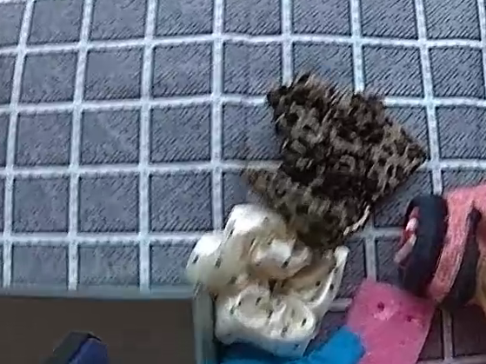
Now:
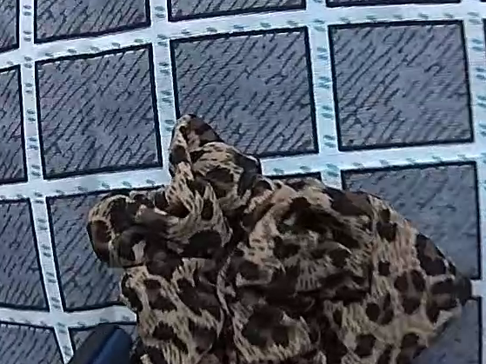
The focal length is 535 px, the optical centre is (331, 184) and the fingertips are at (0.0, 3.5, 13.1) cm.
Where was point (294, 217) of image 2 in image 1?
[356, 98]
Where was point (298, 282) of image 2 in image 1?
[357, 123]
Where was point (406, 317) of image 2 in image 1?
[398, 157]
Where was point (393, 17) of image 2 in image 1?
[389, 43]
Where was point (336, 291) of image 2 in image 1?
[374, 134]
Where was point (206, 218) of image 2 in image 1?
[322, 93]
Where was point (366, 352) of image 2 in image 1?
[382, 164]
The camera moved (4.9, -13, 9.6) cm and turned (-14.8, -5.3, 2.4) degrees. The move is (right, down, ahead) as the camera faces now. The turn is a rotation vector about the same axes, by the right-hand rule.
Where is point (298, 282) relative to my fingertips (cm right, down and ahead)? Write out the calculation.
Same point in image 1: (357, 123)
Lens distortion: small
Without the rotation = (357, 123) rotated by (14.8, 5.3, -2.4) degrees = (405, -28)
Shift in y = -28 − 282 = -310 px
Pixels from centre = -28 − 184 = -212 px
Depth = (focal length × move down − pixels from centre × move ahead) ÷ shift = (535 × (-13) − (-212) × 9.6) ÷ (-310) = (-6955 − (-2035.2)) ÷ (-310) = -4919.8 ÷ (-310) = 15.9 cm
Right of the camera = (x − centre x) × depth ÷ focal length = (298 − 331) × 15.9 ÷ 535 = -1.0 cm
Down from the camera = (y − centre y) × depth ÷ focal length = (282 − 184) × 15.9 ÷ 535 = 2.9 cm
Offset = (right, down, depth) − fingertips = (-1.0, 2.9, 15.9) − (0.0, 3.5, 13.1) = (-1.0, -0.6, 2.8) cm
Between the fingers? no
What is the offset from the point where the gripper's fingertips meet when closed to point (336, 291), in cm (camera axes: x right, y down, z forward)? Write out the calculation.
Same point in image 1: (374, 134)
Lens distortion: small
Without the rotation = (374, 134) rotated by (14.8, 5.3, -2.4) degrees = (423, -17)
Shift in y = -17 − 291 = -308 px
Pixels from centre = -17 − 184 = -201 px
Depth = (focal length × move down − pixels from centre × move ahead) ÷ shift = (535 × (-13) − (-201) × 9.6) ÷ (-308) = (-6955 − (-1929.6)) ÷ (-308) = -5025.4 ÷ (-308) = 16.3 cm
Right of the camera = (x − centre x) × depth ÷ focal length = (336 − 331) × 16.3 ÷ 535 = 0.2 cm
Down from the camera = (y − centre y) × depth ÷ focal length = (291 − 184) × 16.3 ÷ 535 = 3.3 cm
Offset = (right, down, depth) − fingertips = (0.2, 3.3, 16.3) − (0.0, 3.5, 13.1) = (0.2, -0.2, 3.2) cm
Between the fingers? no
